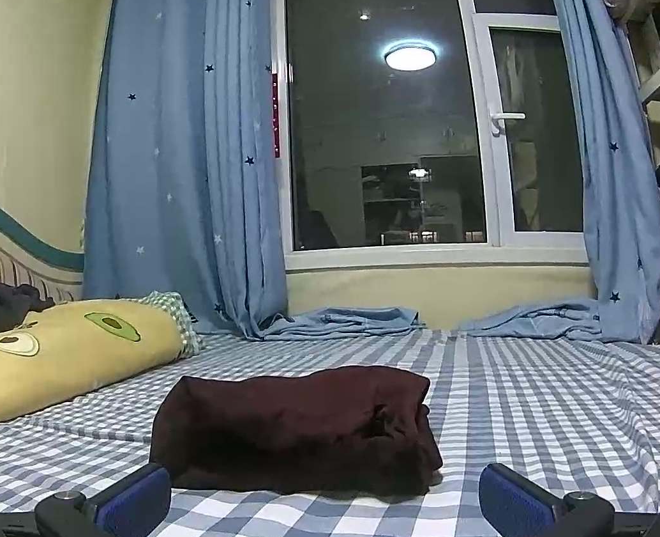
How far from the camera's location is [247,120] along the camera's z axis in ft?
5.463

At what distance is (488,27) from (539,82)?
313 mm

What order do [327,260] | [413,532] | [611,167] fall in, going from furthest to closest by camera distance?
[327,260] → [611,167] → [413,532]

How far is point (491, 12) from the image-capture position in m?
1.745

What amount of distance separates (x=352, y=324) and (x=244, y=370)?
0.636 m

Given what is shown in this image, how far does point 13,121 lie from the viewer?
1.545 m

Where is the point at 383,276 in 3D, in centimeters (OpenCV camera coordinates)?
(19.5, 2.7, 172.5)

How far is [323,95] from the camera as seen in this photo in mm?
1939

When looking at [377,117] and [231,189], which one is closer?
[231,189]

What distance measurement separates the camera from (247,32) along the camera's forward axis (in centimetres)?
168.6

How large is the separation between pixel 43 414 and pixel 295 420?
541 mm

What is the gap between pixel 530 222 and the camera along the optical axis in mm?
1675

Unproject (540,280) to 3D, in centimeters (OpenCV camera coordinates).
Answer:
(73.9, 2.3, 157.2)

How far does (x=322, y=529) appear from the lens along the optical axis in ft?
1.041

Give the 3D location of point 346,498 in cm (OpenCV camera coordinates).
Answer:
(1.4, 19.2, 36.9)

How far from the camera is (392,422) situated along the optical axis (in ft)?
1.280

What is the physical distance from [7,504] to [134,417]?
0.336 metres

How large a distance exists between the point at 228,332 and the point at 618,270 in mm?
1358

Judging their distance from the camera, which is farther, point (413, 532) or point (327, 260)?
point (327, 260)

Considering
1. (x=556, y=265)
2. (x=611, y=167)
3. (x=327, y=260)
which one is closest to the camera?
(x=611, y=167)

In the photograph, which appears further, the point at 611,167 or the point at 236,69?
the point at 236,69

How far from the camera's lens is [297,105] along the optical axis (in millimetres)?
1963

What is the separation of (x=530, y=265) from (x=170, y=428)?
147.0 centimetres
